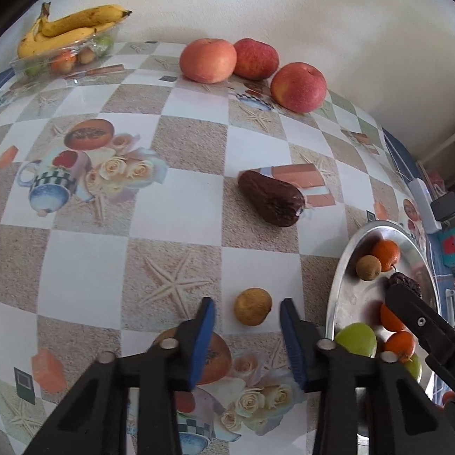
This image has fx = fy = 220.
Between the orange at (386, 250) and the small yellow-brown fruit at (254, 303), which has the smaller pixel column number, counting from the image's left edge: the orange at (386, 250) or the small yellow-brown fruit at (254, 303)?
the small yellow-brown fruit
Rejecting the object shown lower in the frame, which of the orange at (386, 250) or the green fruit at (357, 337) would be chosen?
the orange
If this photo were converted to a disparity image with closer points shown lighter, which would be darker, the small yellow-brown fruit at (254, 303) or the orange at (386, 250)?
the orange
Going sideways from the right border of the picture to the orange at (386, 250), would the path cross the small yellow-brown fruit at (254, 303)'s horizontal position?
no
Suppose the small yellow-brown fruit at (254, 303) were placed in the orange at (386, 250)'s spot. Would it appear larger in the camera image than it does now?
no
